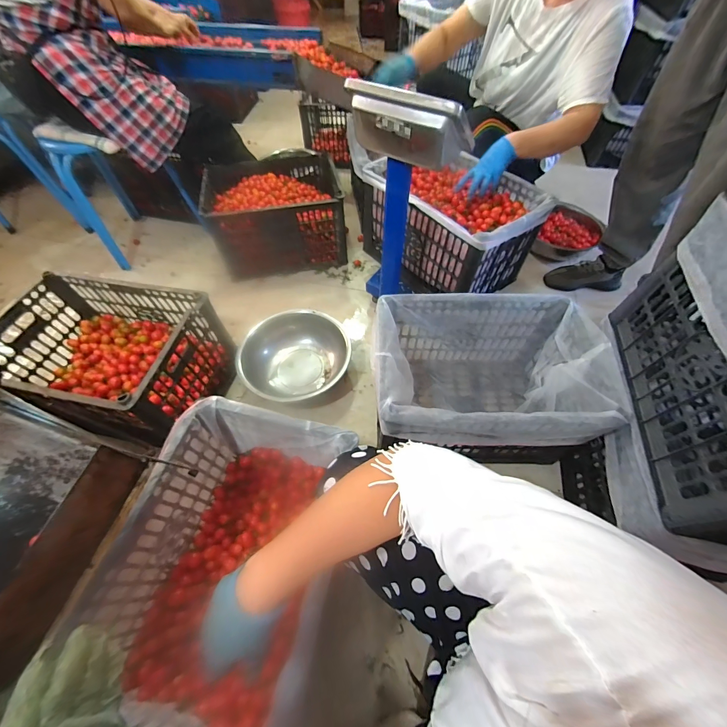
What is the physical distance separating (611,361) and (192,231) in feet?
5.591

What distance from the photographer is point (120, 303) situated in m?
0.893

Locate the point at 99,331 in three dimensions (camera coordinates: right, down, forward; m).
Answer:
(-0.793, -0.096, 0.928)

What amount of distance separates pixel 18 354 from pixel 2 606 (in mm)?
754

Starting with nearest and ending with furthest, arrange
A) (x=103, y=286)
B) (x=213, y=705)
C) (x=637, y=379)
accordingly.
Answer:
(x=213, y=705)
(x=637, y=379)
(x=103, y=286)

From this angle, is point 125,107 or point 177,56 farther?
point 177,56

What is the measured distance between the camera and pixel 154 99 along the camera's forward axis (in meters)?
0.977

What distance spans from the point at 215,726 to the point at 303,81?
1706 mm

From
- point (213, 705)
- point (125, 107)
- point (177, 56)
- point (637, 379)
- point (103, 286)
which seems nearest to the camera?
point (213, 705)

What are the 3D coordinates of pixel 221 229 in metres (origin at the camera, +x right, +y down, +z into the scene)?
(-0.482, -0.454, 1.051)

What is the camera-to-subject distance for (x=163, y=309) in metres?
0.874

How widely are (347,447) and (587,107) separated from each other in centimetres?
106.5

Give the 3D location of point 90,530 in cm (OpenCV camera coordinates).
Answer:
(-35.7, 21.8, 40.5)

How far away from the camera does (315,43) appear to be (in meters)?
1.214

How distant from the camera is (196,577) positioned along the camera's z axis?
60.7 centimetres

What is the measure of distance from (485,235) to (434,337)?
0.291 metres

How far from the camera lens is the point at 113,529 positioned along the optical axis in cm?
47.6

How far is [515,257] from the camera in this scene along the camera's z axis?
987 mm

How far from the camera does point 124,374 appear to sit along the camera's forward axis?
0.850 metres

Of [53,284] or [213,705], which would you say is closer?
[213,705]

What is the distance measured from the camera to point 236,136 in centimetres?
116.7

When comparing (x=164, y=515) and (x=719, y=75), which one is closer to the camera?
(x=164, y=515)

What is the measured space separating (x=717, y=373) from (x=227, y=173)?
1483 millimetres
